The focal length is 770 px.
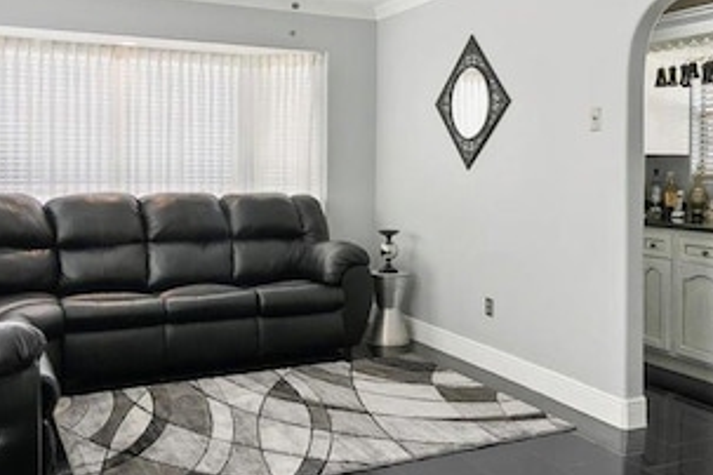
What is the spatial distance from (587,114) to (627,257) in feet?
2.61

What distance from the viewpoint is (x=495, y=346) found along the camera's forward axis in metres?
5.00

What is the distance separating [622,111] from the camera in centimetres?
383

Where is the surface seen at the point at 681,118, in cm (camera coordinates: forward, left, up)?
(551, -238, 87)

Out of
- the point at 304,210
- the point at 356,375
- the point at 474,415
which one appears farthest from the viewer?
the point at 304,210

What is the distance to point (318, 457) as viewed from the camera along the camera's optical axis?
11.6ft

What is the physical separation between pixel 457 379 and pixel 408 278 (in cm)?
123

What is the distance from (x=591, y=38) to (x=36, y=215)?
12.0ft

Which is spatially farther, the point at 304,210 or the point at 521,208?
the point at 304,210

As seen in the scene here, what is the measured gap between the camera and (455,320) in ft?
17.8

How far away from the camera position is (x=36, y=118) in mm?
5548

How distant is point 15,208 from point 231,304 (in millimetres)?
1560

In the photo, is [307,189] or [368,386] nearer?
[368,386]

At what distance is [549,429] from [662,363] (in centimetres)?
154

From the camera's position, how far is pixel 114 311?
4619 millimetres

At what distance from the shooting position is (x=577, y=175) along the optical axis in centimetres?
418

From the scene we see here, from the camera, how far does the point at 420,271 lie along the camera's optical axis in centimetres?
587

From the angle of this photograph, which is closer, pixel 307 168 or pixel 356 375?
pixel 356 375

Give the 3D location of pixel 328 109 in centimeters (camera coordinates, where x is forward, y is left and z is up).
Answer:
(625, 23, 106)

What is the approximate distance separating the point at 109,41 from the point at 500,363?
359 centimetres

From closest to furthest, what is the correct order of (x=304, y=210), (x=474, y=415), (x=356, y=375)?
(x=474, y=415)
(x=356, y=375)
(x=304, y=210)

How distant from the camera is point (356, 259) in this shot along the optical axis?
529 centimetres

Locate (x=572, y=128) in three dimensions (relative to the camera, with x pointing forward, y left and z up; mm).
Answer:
(4193, -1203, 610)
